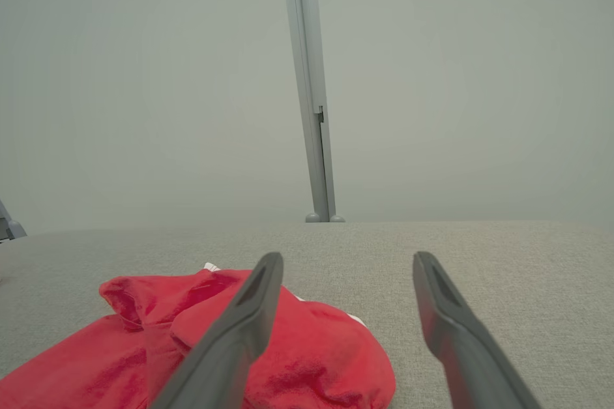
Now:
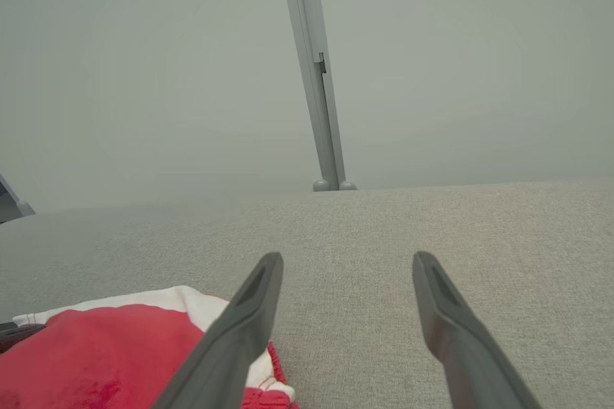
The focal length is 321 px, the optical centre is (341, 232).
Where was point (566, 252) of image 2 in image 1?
[519, 273]
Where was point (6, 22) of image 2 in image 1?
[31, 55]
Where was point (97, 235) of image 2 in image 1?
[119, 252]
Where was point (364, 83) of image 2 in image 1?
[356, 132]
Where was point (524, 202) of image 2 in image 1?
[488, 235]
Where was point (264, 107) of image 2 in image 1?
[266, 147]
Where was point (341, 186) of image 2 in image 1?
[331, 219]
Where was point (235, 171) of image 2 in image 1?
[234, 202]
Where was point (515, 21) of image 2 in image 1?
[481, 91]
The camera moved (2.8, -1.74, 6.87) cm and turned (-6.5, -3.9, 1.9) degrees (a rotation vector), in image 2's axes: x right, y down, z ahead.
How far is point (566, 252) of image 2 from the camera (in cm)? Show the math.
Same point in image 1: (519, 273)
Lens distortion: small
With the camera's turn undone = (519, 273) rotated by (6.5, 3.9, -1.9) degrees = (548, 231)
Disparity in y = 231 - 252 = -21 px
Pixels from centre = 231 - 232 = -1 px
Depth = (focal length * move down - pixels from centre * move ahead) / disparity = (321 * (-1.74) - (-1) * 6.87) / (-21) = (-558.54 - (-6.87)) / (-21) = -551.67 / (-21) = 26.3 cm
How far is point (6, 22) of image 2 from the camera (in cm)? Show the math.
Same point in image 1: (31, 55)
Lens distortion: too large to triangulate
Estimated depth ≈ 64.7 cm
